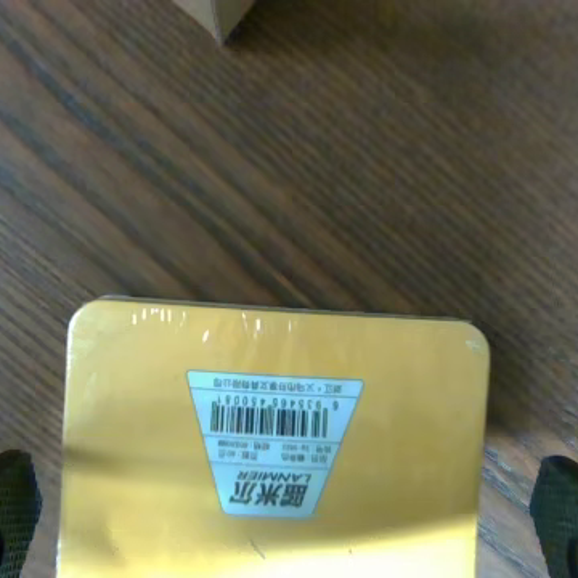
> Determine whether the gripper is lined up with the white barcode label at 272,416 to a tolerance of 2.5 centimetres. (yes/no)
yes
